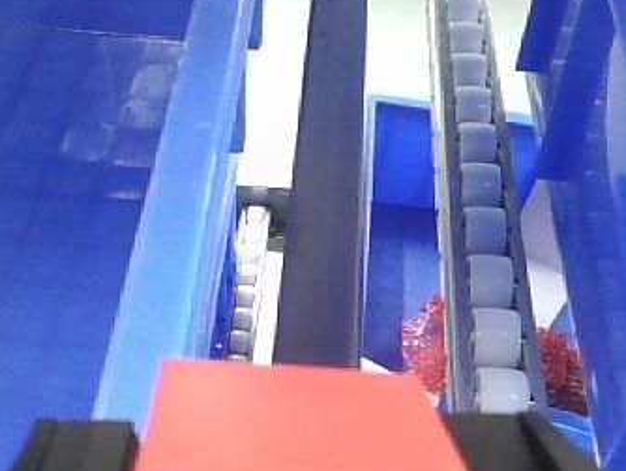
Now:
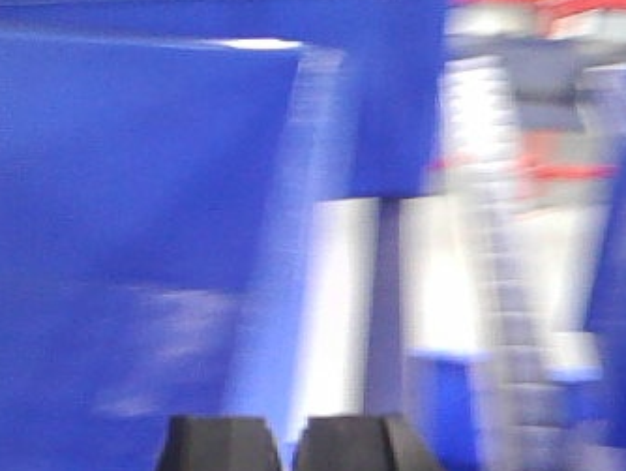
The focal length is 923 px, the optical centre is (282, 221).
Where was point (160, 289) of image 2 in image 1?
[109, 32]
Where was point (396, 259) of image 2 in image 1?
out of view
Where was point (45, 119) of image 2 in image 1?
out of view
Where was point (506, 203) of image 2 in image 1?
out of view
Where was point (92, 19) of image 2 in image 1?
out of view
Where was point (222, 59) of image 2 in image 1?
out of view
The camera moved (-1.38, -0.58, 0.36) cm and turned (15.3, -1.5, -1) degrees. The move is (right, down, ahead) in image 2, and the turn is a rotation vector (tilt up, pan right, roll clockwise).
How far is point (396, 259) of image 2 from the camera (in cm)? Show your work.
Same point in image 1: out of view, so can't triangulate
Estimated depth ≈ 64.1 cm
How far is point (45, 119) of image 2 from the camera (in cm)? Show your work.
Same point in image 1: out of view, so can't triangulate
Estimated depth ≈ 55.3 cm
